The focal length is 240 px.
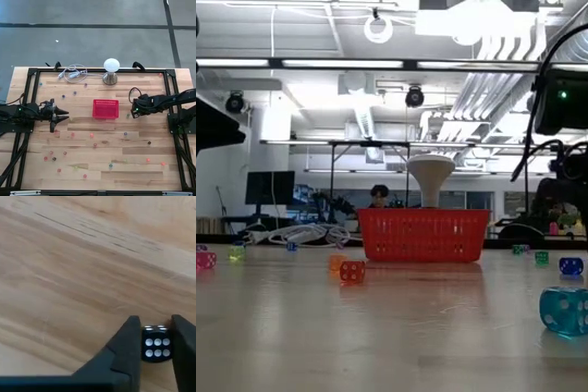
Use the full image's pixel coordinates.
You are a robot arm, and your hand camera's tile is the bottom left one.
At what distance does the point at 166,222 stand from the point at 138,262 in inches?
0.89

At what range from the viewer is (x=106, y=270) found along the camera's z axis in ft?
0.351

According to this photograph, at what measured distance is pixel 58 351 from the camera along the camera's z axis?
4.43 inches

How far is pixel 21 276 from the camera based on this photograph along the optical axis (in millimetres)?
112

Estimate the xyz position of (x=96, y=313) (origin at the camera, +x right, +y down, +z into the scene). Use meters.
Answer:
(0.000, 0.009, 0.109)

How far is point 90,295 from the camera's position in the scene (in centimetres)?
10.9

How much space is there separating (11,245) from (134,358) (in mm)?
77

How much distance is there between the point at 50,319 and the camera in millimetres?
112

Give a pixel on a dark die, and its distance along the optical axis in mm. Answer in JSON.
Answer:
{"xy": [155, 346], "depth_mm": 97}

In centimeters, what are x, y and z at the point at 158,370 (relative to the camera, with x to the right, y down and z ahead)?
(2.8, 3.6, 10.8)

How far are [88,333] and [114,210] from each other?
0.057 metres

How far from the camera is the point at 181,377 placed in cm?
7.9

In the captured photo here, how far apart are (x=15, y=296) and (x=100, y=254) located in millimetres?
43

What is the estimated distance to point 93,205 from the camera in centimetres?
10.5

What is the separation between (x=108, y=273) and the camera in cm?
10.7
